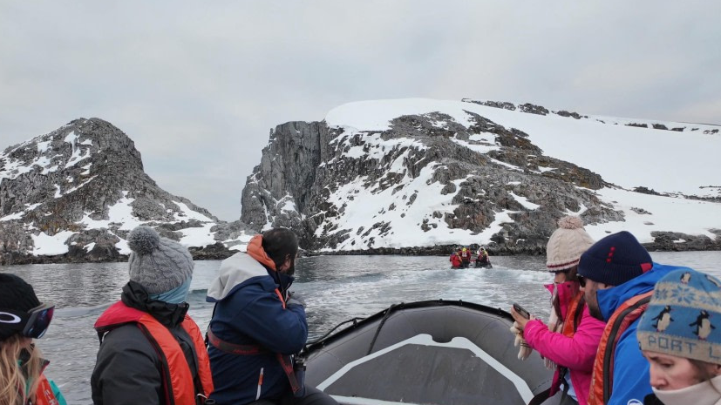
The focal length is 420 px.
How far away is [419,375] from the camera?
509cm

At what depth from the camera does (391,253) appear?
201 ft

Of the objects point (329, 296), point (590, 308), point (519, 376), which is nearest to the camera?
point (590, 308)

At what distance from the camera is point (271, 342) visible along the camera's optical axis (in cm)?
280

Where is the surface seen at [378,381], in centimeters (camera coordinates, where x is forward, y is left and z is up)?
(504, -22, -215)

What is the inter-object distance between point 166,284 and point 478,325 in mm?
4180

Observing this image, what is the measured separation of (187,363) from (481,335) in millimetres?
3978

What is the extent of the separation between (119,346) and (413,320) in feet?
13.7

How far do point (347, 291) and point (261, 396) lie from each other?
1775 centimetres

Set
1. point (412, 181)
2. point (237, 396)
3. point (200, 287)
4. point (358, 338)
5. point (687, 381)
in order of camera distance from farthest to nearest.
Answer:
point (412, 181) → point (200, 287) → point (358, 338) → point (237, 396) → point (687, 381)

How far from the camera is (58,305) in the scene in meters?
19.4

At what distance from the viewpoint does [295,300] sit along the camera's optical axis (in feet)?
10.5

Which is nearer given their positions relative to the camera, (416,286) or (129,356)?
(129,356)

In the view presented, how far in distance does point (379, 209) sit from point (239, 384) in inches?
2996

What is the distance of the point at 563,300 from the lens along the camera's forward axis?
3040mm

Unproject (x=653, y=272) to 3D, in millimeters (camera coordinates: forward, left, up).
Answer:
(2117, -1455, -348)

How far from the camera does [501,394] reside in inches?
182

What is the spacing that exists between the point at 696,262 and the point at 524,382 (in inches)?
1493

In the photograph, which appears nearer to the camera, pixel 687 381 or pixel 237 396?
pixel 687 381

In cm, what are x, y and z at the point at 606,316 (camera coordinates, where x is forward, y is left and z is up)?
(225, -130, -61)

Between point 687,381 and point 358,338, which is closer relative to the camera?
point 687,381

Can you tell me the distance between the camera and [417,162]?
8015cm

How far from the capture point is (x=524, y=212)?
61722mm
